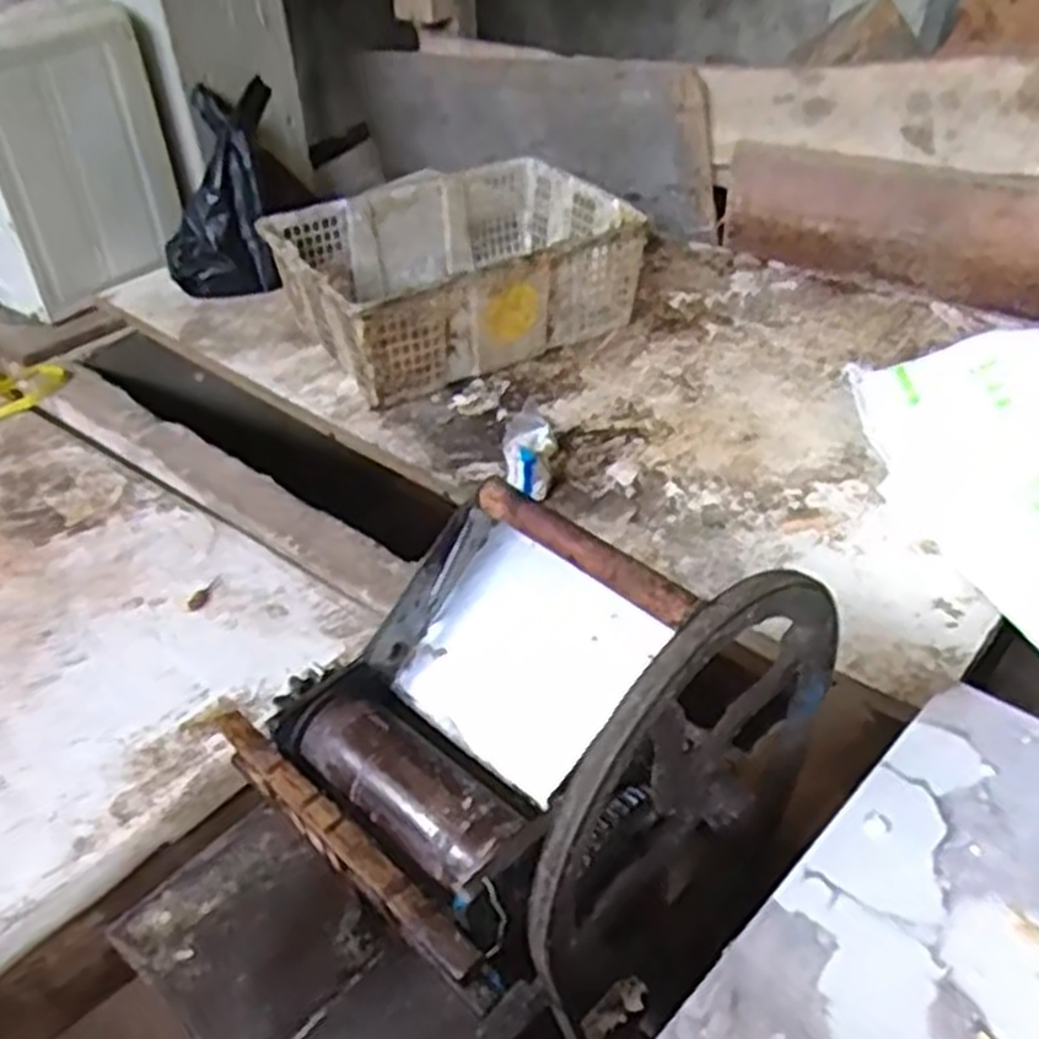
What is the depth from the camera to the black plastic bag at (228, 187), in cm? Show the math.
Opposite edges: (204, 84), (213, 297)
Physical size across the line of sight ≈ 34.4 cm
Size in pixels = √((213 - 204)² + (297 - 84)²) = 213 px
Focal length ≈ 970 px
Distance = focal length × physical size / size in pixels = 970 × 34.4 / 213 = 156.7 cm
